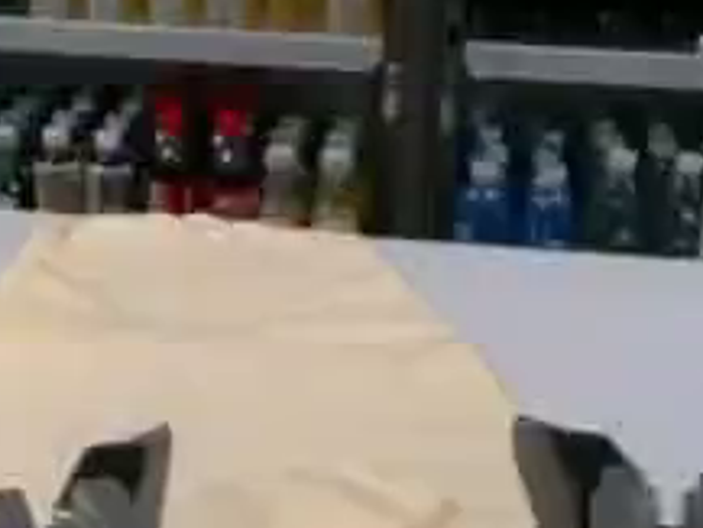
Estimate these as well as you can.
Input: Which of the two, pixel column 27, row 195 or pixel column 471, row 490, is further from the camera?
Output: pixel column 27, row 195
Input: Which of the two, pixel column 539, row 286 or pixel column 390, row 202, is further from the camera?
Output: pixel column 390, row 202
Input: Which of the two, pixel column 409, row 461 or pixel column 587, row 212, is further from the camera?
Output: pixel column 587, row 212
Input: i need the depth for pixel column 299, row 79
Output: approx. 1.47 m
